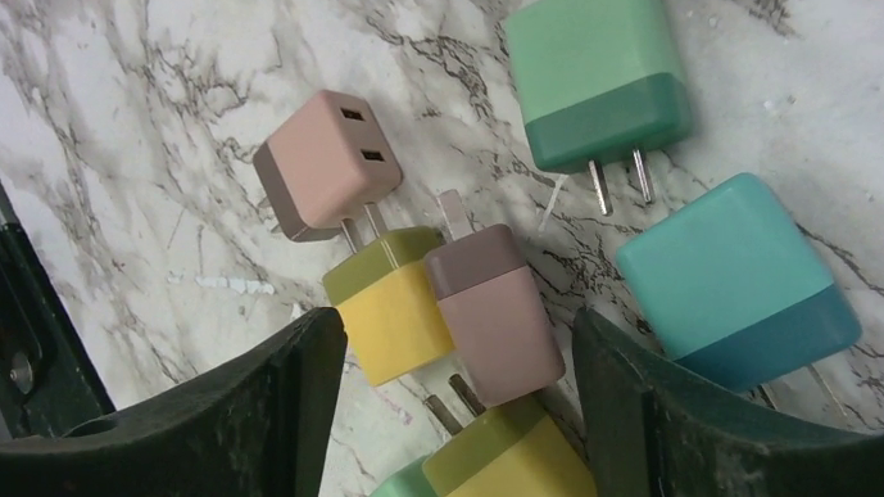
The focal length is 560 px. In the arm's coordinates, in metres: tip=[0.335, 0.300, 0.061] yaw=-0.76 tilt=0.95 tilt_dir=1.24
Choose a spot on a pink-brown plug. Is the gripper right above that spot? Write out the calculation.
Pink-brown plug: pixel (493, 316)
Where the gripper would land: (487, 310)
Error right in the image ≈ 0.001 m
Error up in the image ≈ -0.001 m
Image right, in the arm's axes = (cos(yaw), sin(yaw)) = (cos(-0.76), sin(-0.76)) = (0.725, -0.689)
Image up, in the arm's axes = (-sin(yaw), cos(yaw)) = (0.689, 0.725)
Move = error right · image right + error up · image up = 0.001 · (0.725, -0.689) + (-0.001) · (0.689, 0.725) = (0.000, -0.001) m
New position = tip + move = (0.335, 0.300) + (0.000, -0.001) = (0.335, 0.299) m
Distance to move = √(0.000² + (-0.001)²) = 0.001 m
Lined up (within 0.02 m)? 0.001 < 0.02, so yes
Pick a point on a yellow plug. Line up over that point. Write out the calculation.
Yellow plug: pixel (518, 483)
Where the gripper would land: (487, 310)
Error right in the image ≈ 0.008 m
Error up in the image ≈ -0.052 m
Image right, in the arm's axes = (cos(yaw), sin(yaw)) = (cos(-0.76), sin(-0.76)) = (0.725, -0.689)
Image up, in the arm's axes = (-sin(yaw), cos(yaw)) = (0.689, 0.725)
Move = error right · image right + error up · image up = 0.008 · (0.725, -0.689) + (-0.052) · (0.689, 0.725) = (-0.030, -0.043) m
New position = tip + move = (0.335, 0.300) + (-0.030, -0.043) = (0.305, 0.257) m
Distance to move = √((-0.030)² + (-0.043)²) = 0.052 m
Lined up to begin with (within 0.02 m)? 0.052 ≥ 0.02, so no
